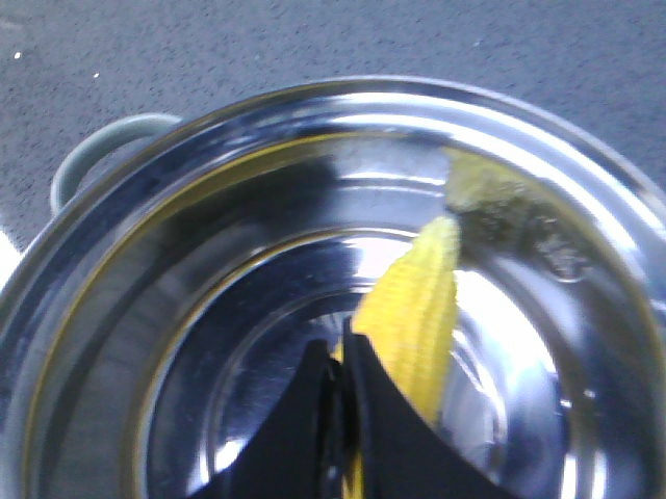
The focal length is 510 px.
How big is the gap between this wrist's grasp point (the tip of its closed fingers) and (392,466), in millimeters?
49

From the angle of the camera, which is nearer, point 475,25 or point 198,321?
point 198,321

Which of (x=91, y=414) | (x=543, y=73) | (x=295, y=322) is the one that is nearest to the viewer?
(x=91, y=414)

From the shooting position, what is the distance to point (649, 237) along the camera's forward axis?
0.548ft

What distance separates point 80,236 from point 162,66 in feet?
0.939

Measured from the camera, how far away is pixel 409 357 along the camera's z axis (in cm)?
16.7

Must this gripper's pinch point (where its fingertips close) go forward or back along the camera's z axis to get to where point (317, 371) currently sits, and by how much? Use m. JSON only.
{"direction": "back", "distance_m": 0.021}

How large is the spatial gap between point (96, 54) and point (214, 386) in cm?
33.9

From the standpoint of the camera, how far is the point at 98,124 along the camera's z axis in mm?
402

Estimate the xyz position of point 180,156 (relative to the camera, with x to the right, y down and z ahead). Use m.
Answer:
(-0.059, -0.032, 0.204)

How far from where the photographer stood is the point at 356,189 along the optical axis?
0.233 meters

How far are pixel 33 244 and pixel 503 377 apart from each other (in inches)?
7.80

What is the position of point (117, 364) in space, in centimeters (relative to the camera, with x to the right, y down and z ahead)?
(-8.4, 5.0, 20.4)

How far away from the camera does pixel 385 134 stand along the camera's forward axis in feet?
0.686

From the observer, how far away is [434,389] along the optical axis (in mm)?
167

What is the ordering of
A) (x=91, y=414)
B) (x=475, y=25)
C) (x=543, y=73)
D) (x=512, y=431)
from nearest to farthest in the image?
1. (x=91, y=414)
2. (x=512, y=431)
3. (x=543, y=73)
4. (x=475, y=25)

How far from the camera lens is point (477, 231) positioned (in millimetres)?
223

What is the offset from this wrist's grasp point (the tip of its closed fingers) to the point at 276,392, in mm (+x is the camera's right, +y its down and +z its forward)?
(-29, 43, 132)

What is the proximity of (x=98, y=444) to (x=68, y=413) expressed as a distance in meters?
0.021

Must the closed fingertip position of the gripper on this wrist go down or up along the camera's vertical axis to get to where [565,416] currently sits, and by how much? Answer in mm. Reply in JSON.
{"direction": "down", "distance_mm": 40}

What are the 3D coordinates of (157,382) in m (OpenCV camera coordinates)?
(-0.075, 0.063, 0.225)

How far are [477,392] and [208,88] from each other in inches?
12.07

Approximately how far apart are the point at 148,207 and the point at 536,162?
0.149m

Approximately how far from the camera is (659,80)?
37.7 centimetres

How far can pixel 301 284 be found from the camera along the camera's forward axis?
261 millimetres

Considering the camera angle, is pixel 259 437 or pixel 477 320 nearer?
pixel 259 437

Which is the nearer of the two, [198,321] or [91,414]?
[91,414]
